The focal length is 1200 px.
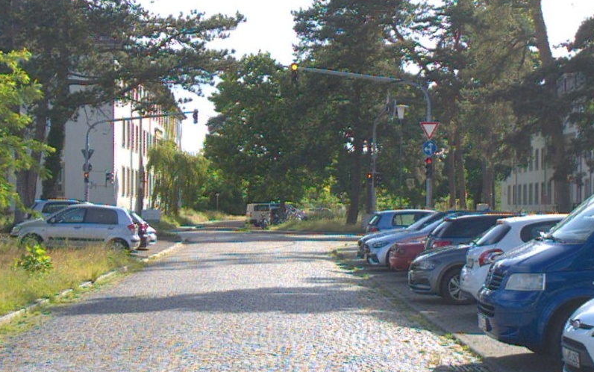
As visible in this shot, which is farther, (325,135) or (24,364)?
(325,135)

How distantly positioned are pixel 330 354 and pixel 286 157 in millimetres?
64414

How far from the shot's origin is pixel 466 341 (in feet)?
49.1

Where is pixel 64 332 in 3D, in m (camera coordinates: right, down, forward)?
(-2.89, 1.73, 14.96)

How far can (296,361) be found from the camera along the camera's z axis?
12.2m

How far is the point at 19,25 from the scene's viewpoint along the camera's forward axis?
169 ft

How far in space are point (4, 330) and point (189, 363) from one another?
184 inches

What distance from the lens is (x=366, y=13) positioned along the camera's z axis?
245 feet

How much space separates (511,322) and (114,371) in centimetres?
408

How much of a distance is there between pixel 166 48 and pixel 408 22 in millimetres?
23763

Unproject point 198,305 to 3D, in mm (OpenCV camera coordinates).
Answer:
(-1512, 1748, 18393)

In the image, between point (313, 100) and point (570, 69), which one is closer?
point (570, 69)

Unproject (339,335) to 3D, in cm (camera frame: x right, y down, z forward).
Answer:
(52, 173, 1462)

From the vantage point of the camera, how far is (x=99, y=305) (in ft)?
61.5

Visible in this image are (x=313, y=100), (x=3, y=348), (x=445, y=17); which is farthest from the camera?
(x=313, y=100)

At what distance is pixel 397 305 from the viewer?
20032 mm

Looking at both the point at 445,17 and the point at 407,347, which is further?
the point at 445,17

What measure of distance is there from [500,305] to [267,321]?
173 inches

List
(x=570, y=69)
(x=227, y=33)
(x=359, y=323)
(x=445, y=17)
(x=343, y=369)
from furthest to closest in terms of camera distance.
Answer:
(x=445, y=17)
(x=227, y=33)
(x=570, y=69)
(x=359, y=323)
(x=343, y=369)

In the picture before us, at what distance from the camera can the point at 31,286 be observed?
19929 millimetres

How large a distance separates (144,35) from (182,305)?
39.5 metres

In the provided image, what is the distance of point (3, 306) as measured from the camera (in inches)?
664

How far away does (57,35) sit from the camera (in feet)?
170
